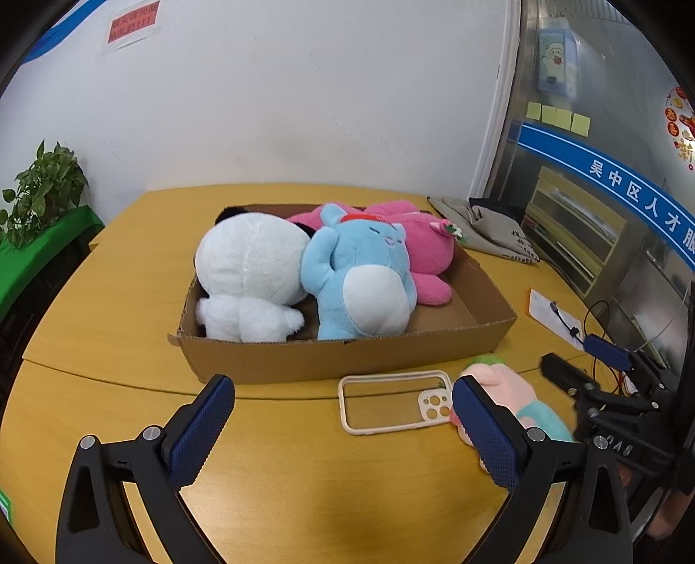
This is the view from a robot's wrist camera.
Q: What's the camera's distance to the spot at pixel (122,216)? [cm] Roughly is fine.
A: 59 centimetres
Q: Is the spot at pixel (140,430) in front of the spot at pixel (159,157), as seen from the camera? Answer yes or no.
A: yes
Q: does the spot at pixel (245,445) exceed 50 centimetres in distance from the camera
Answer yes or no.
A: no
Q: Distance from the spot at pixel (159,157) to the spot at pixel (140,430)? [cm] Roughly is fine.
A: 90 centimetres
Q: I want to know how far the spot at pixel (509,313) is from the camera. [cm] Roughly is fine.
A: 34 centimetres
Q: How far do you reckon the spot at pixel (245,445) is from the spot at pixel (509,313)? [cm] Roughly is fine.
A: 39 centimetres
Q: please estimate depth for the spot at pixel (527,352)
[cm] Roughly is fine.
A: 39 centimetres
